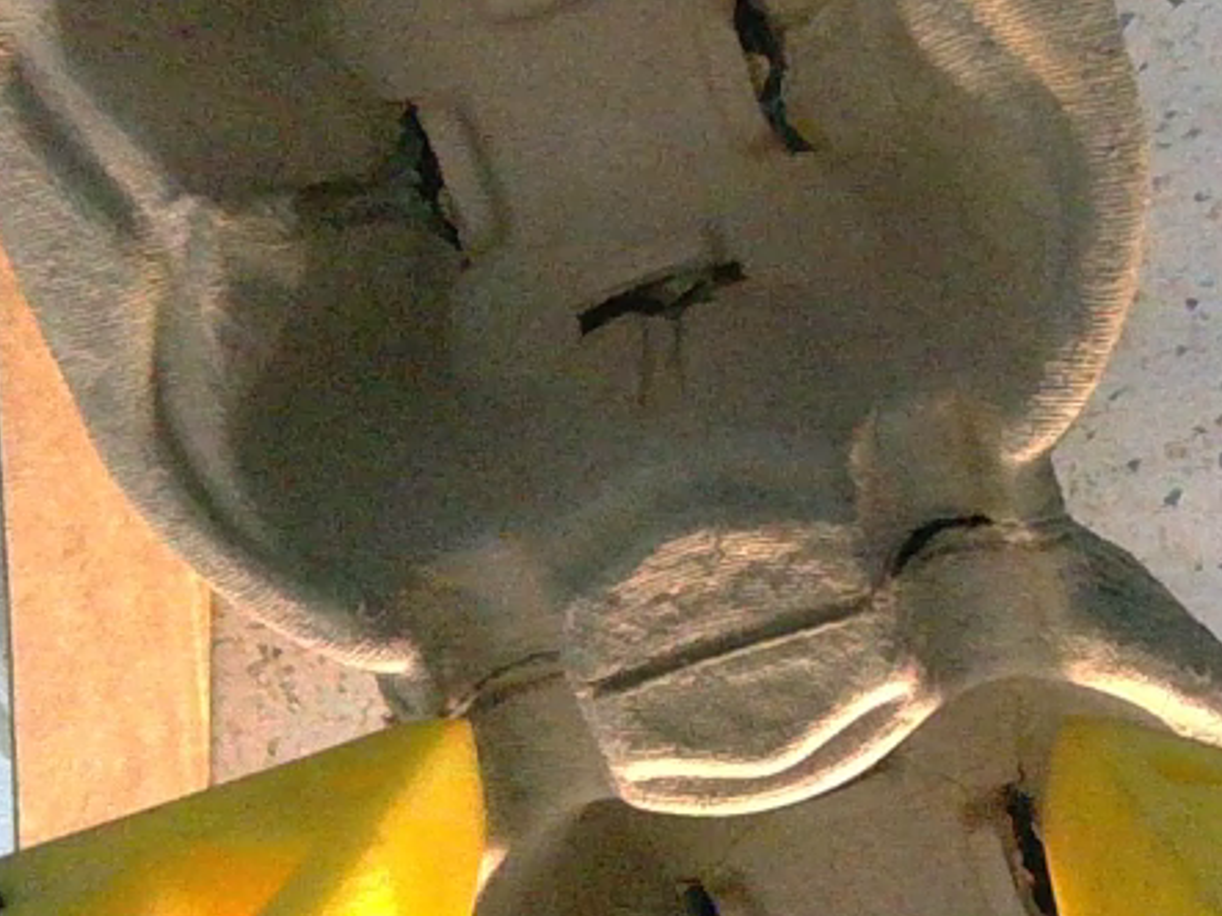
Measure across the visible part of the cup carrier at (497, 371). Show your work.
Real size ≈ 10.5 cm
Edge pixels: (119, 483), (1145, 182)
Size in pixels = √((1145 − 119)² + (483 − 182)²) = 1069 px
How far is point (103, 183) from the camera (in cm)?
10.4
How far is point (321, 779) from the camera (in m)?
0.078
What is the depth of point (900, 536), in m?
0.110
